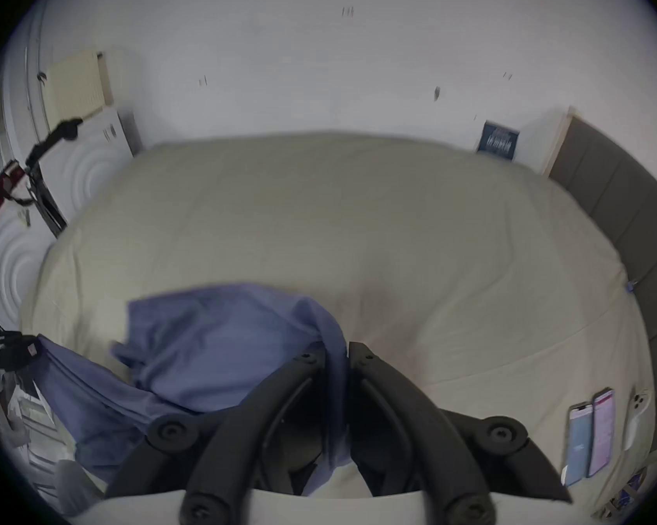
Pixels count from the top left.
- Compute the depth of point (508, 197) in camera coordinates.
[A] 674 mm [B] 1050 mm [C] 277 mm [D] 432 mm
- [D] 432 mm
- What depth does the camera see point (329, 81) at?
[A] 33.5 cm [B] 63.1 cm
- [B] 63.1 cm
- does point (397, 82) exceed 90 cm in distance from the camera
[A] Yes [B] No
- [B] No
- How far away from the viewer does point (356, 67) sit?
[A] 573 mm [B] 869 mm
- [A] 573 mm
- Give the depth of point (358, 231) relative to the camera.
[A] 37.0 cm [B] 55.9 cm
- [A] 37.0 cm
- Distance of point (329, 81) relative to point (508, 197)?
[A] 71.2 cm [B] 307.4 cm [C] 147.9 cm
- [A] 71.2 cm
